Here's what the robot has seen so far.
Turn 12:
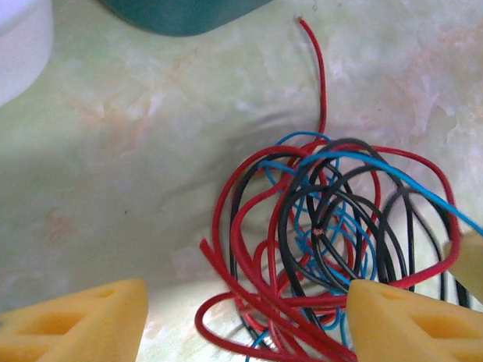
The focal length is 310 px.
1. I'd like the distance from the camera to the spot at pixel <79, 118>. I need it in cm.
about 13.5 centimetres
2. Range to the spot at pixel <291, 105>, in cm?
about 18.5 centimetres
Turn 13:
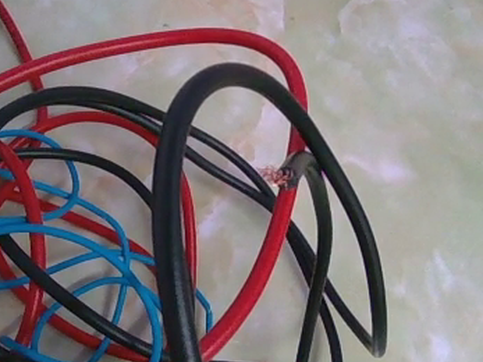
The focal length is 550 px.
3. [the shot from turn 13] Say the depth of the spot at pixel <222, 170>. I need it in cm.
about 17.7 centimetres
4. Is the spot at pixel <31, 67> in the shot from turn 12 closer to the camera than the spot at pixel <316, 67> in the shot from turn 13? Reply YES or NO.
YES
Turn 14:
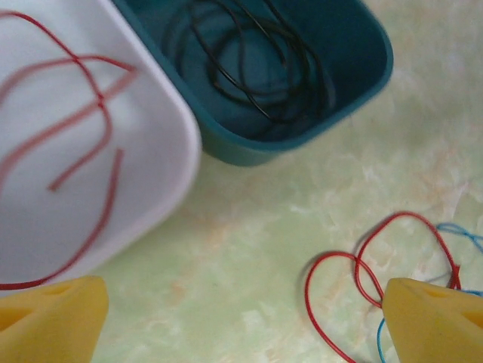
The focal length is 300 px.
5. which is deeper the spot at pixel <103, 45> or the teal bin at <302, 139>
the spot at pixel <103, 45>
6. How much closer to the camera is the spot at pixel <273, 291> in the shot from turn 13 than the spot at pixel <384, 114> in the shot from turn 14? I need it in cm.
11.5 centimetres
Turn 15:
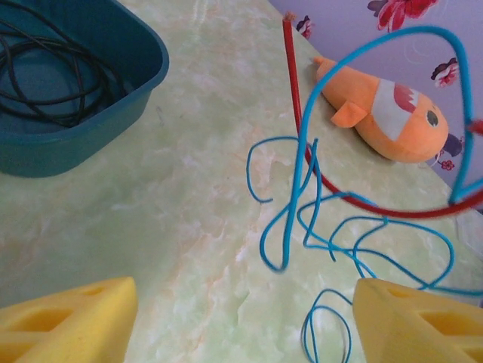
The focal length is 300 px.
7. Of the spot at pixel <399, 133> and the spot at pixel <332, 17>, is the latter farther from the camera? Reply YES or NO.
YES
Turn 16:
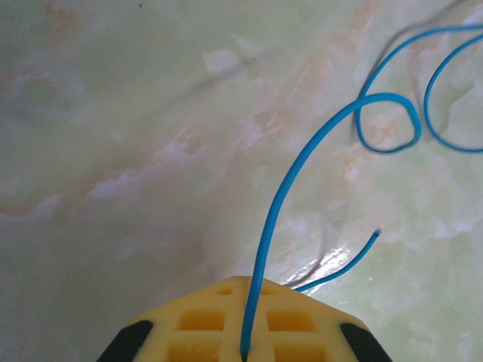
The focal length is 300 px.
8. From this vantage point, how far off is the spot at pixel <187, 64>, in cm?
about 10.7 centimetres
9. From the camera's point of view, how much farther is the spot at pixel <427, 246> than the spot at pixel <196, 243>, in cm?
about 2.3 centimetres
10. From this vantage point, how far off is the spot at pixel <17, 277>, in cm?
about 9.2 centimetres
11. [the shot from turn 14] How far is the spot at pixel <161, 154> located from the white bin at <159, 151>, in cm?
about 0.3 centimetres
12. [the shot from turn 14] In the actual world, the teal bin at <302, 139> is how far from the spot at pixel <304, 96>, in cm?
about 10.2 centimetres
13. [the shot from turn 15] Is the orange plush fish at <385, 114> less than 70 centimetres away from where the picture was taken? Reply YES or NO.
YES
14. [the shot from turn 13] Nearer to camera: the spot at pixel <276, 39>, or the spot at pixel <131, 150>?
the spot at pixel <131, 150>
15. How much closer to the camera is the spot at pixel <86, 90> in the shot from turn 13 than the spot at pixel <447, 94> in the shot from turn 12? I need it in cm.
11.4 centimetres
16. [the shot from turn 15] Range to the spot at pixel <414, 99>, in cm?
about 37.7 centimetres
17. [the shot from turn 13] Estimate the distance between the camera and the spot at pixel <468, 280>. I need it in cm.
about 19.8 centimetres
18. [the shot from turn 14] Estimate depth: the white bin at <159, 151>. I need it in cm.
about 21.3 centimetres
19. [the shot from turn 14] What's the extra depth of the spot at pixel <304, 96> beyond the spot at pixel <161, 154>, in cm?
about 5.2 centimetres
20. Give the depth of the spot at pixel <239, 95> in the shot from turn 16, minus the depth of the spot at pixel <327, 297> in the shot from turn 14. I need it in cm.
-11.0 centimetres
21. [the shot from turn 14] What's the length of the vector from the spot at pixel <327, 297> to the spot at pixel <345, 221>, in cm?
about 6.2 centimetres
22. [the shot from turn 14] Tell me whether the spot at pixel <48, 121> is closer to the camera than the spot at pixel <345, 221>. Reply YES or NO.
YES
